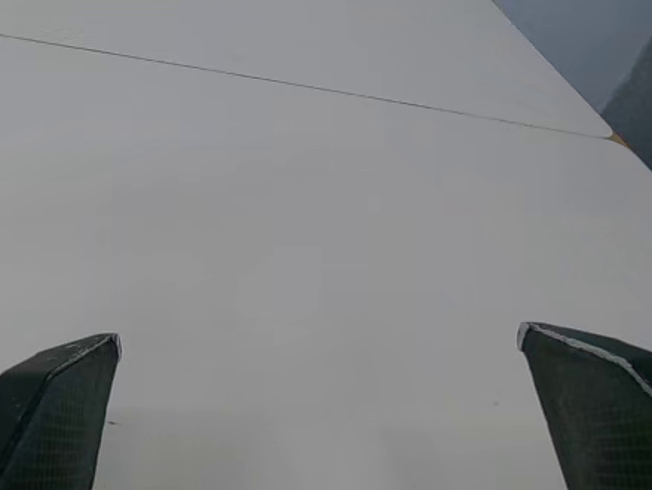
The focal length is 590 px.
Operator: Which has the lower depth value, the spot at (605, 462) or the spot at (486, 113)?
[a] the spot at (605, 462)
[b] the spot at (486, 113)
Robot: a
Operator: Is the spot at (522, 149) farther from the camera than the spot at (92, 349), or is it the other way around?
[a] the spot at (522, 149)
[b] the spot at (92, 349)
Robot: a
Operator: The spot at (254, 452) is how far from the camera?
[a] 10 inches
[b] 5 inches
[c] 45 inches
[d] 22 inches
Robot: b
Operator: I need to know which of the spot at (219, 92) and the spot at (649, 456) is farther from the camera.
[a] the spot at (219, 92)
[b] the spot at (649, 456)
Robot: a
